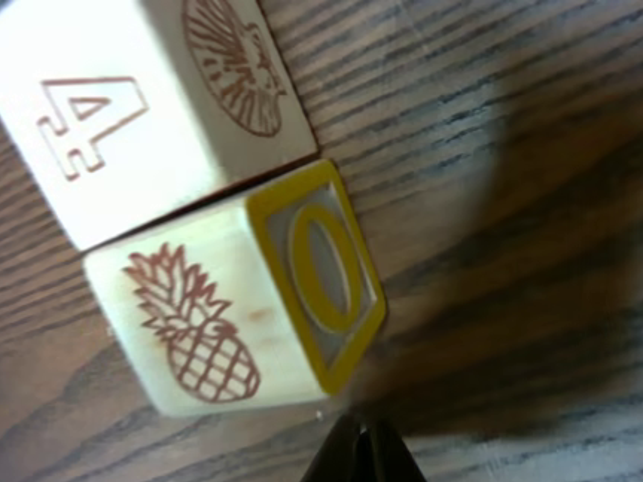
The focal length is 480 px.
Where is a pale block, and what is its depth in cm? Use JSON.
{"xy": [238, 292], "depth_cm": 6.3}
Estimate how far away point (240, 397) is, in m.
0.07
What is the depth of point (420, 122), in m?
0.08
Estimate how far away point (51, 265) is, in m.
0.12
